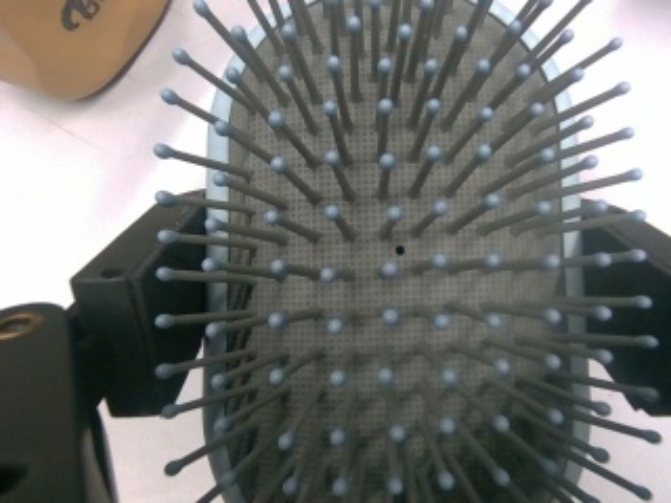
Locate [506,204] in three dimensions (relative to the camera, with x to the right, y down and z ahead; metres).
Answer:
(0.036, -0.010, 0.093)

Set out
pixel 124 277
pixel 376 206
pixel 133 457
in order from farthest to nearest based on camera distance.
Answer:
pixel 133 457 > pixel 376 206 > pixel 124 277

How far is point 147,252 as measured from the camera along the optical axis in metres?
0.078

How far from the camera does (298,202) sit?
9.4 cm

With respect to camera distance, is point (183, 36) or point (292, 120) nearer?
point (292, 120)

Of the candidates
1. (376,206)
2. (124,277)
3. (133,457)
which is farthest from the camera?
(133,457)

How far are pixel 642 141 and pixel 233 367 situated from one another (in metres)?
0.153

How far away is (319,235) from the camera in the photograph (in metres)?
0.092

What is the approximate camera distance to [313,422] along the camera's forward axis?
0.293 ft

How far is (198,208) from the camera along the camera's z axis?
3.59 inches

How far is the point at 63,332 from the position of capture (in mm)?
68

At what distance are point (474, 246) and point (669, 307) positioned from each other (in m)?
0.035

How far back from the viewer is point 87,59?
0.158 meters

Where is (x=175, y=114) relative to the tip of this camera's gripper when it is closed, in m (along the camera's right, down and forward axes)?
(-0.072, -0.047, 0.067)

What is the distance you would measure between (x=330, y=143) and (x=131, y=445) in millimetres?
132

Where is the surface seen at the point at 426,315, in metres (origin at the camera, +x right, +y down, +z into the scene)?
(0.018, 0.012, 0.088)

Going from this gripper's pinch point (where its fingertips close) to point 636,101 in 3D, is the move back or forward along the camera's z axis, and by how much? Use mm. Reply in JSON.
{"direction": "forward", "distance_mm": 46}

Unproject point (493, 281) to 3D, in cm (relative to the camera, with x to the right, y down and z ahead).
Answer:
(3.2, 0.6, 9.1)

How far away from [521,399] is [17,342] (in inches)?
3.21

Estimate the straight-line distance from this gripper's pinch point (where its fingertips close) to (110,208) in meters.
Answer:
0.116

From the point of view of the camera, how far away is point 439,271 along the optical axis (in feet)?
0.298

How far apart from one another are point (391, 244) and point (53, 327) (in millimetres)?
58

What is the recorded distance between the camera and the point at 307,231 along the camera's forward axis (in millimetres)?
87

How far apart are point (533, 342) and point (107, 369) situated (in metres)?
0.076

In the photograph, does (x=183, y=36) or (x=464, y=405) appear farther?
(x=183, y=36)

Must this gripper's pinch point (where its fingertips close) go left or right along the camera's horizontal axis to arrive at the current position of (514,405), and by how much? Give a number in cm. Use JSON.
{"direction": "right", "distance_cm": 2.3}
